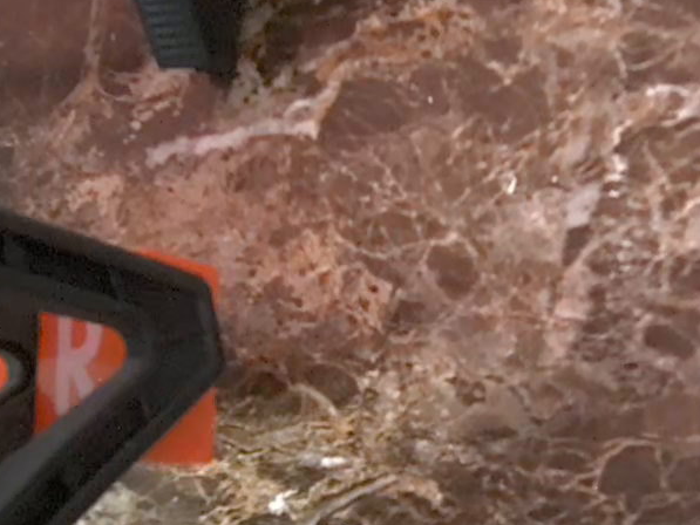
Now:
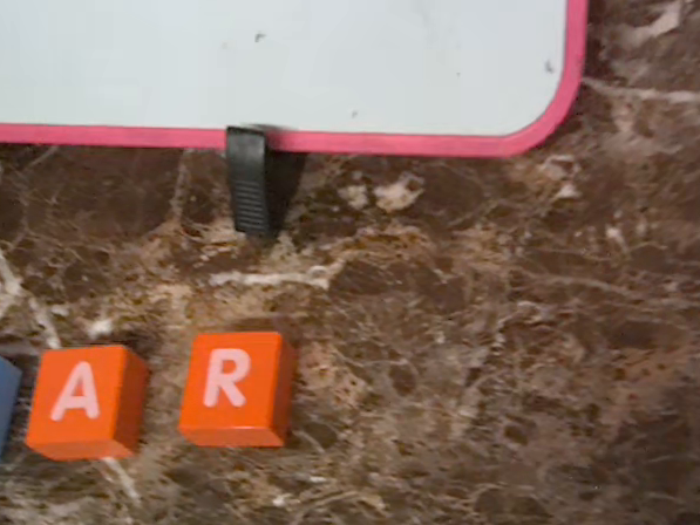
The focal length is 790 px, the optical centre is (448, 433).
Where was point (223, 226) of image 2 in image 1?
[154, 69]
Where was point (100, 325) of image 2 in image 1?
hidden
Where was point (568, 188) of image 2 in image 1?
out of view
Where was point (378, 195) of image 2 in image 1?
out of view
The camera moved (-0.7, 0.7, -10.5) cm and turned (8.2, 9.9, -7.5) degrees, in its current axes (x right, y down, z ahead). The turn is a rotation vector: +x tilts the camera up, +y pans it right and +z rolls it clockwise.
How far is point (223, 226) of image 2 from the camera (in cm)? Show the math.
Same point in image 1: (154, 69)
Lens distortion: small, but non-square pixels can throw off triangulation
Depth ~ 27.7 cm
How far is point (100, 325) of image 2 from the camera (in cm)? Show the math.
Same point in image 1: hidden, so can't triangulate
Depth ~ 27.1 cm
